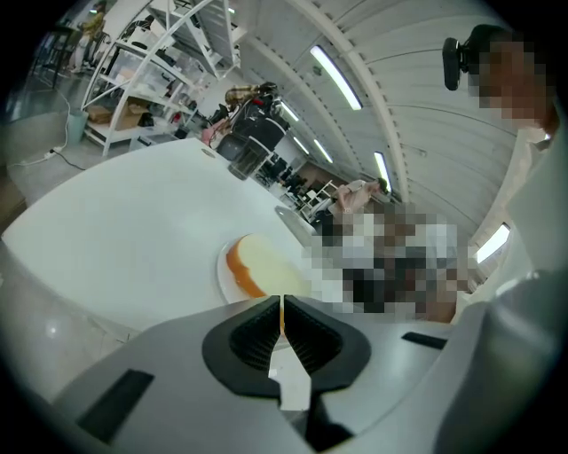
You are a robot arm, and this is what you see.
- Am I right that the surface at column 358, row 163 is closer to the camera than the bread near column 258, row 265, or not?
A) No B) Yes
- A)
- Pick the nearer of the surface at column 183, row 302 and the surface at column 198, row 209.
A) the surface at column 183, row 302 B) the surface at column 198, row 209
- A)
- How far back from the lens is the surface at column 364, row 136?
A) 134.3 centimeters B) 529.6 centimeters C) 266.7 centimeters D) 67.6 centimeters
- C)
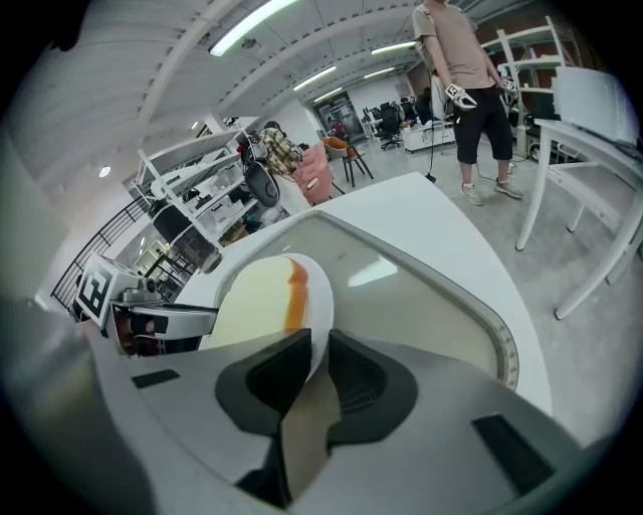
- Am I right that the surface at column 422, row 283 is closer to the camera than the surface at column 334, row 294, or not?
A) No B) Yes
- B)
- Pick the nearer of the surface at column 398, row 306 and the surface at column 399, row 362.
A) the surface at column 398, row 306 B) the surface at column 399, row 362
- B)
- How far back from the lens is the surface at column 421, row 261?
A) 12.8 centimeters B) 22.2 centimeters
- A)
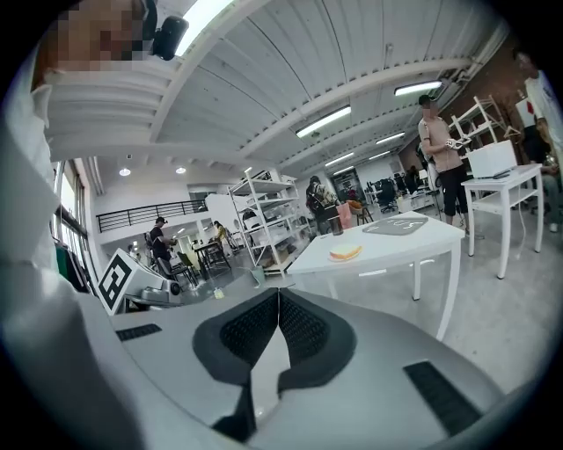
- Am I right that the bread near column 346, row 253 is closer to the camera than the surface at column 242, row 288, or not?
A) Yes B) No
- A)
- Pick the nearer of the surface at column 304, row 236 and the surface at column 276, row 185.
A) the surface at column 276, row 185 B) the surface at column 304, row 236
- A)
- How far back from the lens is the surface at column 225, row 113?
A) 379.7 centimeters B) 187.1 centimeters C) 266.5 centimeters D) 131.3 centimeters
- B)
